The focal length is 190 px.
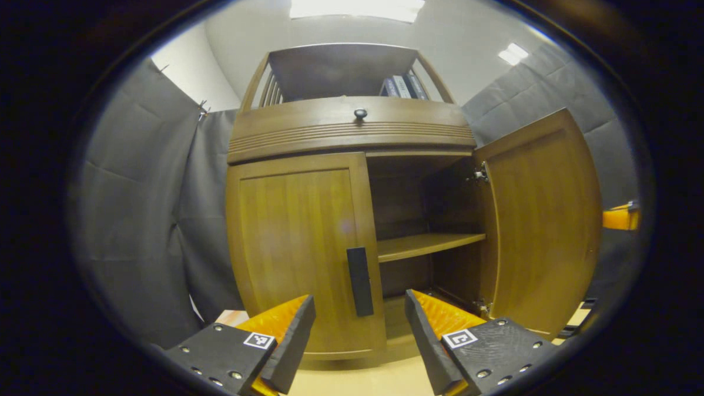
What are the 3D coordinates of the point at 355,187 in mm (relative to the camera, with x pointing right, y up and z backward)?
(6, 21, -339)

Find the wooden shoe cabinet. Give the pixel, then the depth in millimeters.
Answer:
(352, 127), 377 millimeters

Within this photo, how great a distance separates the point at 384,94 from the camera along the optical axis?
0.68 meters

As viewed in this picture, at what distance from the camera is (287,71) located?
0.63 meters

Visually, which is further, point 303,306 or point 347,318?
point 347,318

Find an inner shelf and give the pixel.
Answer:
[429,243]

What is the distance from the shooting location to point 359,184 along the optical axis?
0.34m

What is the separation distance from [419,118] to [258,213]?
1.396ft

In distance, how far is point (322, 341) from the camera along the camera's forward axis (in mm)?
279

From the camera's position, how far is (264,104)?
1.781 ft

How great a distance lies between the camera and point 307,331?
106mm

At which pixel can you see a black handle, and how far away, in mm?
(359, 281), 289 mm

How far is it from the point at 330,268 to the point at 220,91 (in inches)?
94.89

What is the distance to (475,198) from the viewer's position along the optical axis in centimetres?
41.0

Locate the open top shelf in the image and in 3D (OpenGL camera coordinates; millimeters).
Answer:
(402,86), at (193, 497, -596)

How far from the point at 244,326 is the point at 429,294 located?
75.0 centimetres

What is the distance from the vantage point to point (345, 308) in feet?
0.98

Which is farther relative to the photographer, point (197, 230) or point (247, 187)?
point (197, 230)

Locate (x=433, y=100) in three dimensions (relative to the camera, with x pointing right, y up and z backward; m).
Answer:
(0.296, 0.412, -0.556)

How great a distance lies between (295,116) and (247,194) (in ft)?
0.73

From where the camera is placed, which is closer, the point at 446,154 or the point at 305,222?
the point at 305,222
